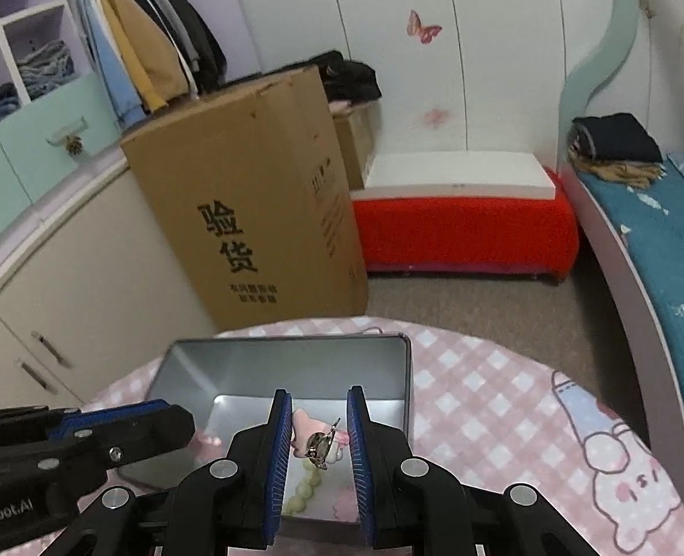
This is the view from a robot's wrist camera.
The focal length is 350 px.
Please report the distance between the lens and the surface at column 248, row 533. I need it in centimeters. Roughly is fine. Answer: 6 centimeters
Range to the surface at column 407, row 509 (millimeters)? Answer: 65 millimeters
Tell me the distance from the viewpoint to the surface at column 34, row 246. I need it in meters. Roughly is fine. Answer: 0.54 meters
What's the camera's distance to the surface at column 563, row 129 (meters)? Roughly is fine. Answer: 1.08 meters
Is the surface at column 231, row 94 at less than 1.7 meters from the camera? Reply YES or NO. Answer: YES
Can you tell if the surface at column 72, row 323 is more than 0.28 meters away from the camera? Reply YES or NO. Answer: YES
